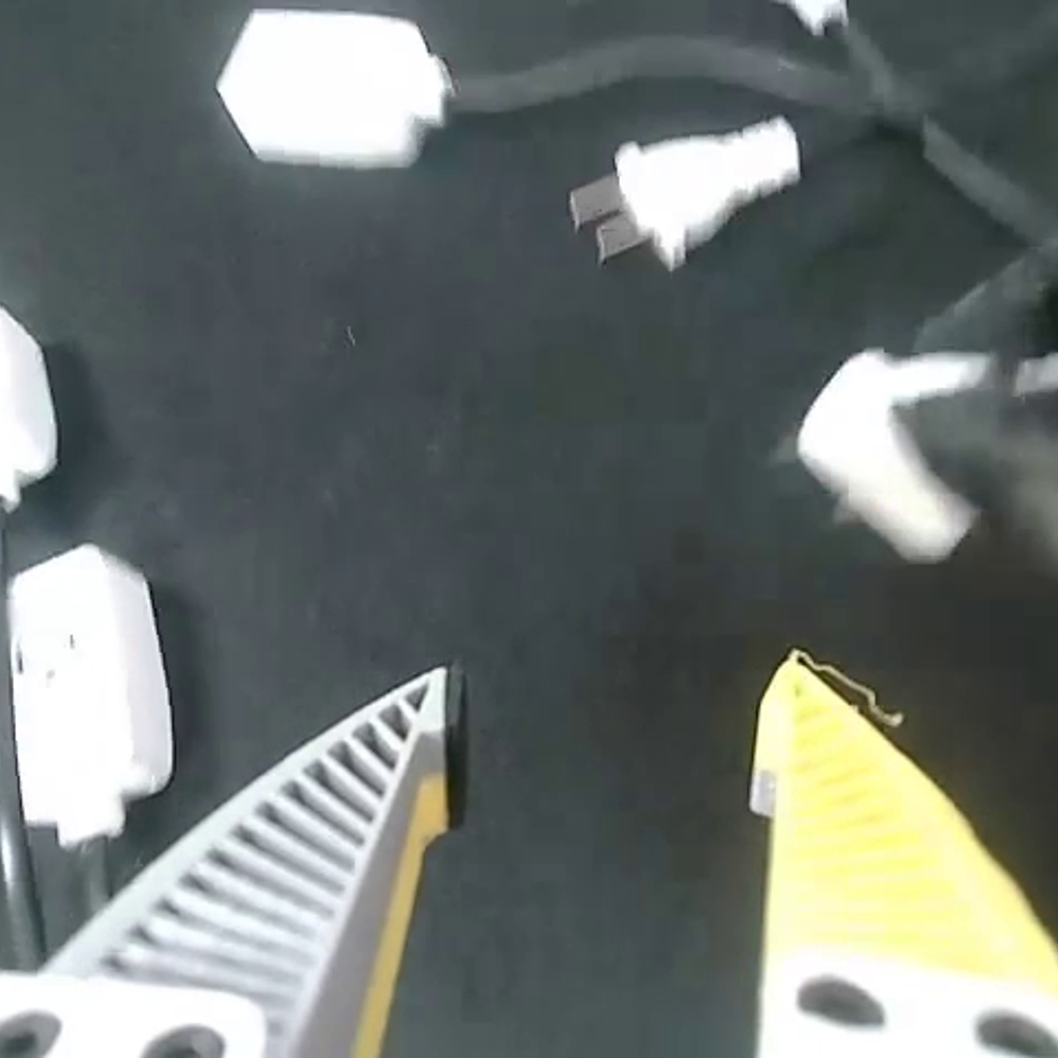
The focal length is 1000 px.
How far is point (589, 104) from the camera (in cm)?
25.7
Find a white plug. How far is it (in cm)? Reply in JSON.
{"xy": [87, 662], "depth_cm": 20.0}
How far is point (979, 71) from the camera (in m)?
0.241
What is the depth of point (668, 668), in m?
0.197
